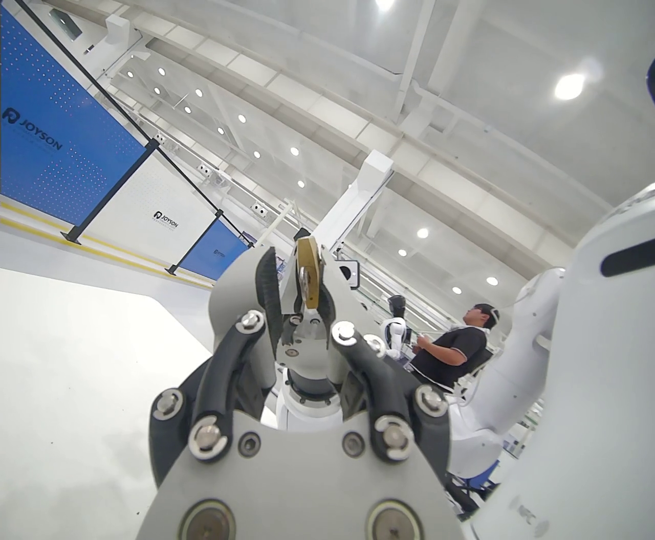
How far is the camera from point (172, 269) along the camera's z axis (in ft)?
11.013

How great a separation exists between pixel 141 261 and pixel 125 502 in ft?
10.543

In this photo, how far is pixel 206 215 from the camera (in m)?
3.270

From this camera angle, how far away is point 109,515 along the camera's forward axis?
7.89 inches

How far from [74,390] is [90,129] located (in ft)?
7.292

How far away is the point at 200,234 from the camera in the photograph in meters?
3.405

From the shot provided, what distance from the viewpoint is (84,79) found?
145.3 centimetres

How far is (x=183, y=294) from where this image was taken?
300.7 cm

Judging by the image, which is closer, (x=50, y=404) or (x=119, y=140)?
(x=50, y=404)

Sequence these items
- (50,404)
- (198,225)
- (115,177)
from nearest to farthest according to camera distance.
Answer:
1. (50,404)
2. (115,177)
3. (198,225)

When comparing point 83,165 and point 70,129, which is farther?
point 83,165

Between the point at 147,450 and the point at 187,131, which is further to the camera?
the point at 187,131

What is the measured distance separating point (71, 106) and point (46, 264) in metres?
1.059

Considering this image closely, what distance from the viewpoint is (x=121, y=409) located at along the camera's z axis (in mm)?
320

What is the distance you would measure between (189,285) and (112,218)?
142.0 cm

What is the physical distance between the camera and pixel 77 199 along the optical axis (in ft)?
6.111

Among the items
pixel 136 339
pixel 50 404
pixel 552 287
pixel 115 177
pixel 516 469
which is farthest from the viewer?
pixel 115 177

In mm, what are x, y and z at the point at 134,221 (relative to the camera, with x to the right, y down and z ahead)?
(-1789, -524, 2442)

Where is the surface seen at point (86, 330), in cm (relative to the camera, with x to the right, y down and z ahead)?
(-38.4, 9.9, 39.9)

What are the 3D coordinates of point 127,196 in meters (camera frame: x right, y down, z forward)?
(-1.699, -0.717, 2.213)

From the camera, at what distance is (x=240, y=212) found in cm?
707.9

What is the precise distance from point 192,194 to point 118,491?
10.138 ft

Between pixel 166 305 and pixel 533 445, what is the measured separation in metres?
2.679
